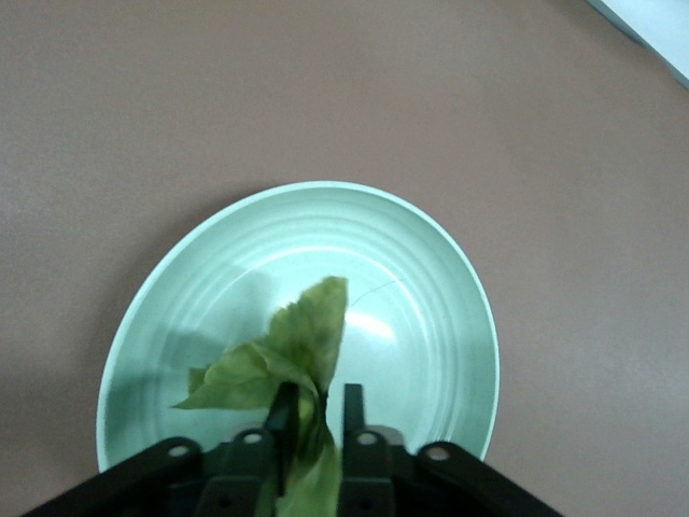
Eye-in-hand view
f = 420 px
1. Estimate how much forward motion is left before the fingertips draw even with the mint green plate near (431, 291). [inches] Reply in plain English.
Along the tool axis, the mint green plate near (431, 291) sits beyond the tool tip by 2.5 inches.
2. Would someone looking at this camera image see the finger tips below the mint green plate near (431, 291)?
Yes.
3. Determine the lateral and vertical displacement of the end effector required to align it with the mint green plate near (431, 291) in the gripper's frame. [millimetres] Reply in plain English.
Aligning the claw with the mint green plate near (431, 291) in the gripper's own frame takes 55 millimetres to the right and 42 millimetres up.
